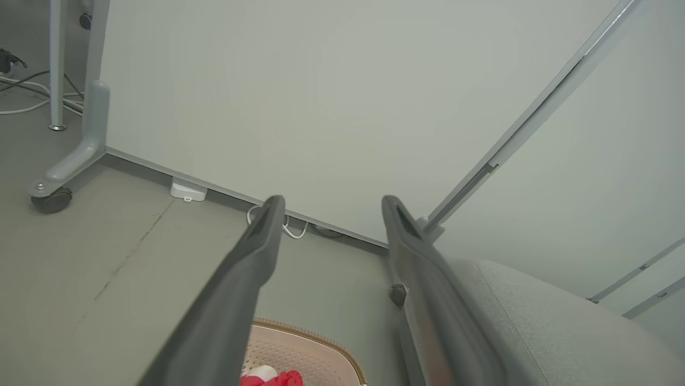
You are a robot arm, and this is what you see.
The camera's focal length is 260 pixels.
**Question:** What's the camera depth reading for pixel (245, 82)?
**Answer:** approx. 59.6 centimeters

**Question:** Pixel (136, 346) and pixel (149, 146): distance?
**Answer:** approx. 46.1 centimeters

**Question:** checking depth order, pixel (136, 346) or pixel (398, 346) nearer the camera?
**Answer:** pixel (136, 346)

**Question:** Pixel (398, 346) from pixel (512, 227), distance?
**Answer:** approx. 59.7 centimeters

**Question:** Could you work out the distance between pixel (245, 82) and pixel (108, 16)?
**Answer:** approx. 28.9 centimeters

